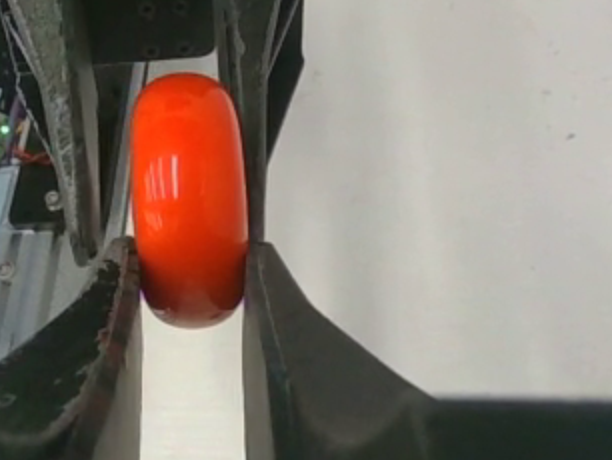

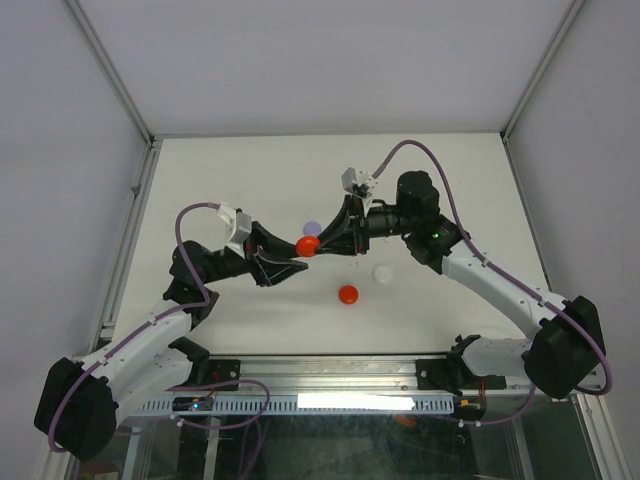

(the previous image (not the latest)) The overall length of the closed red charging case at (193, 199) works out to 5 centimeters.
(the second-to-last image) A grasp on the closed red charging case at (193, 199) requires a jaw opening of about 2 centimeters.
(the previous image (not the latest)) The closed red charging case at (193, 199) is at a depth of 13 centimeters.
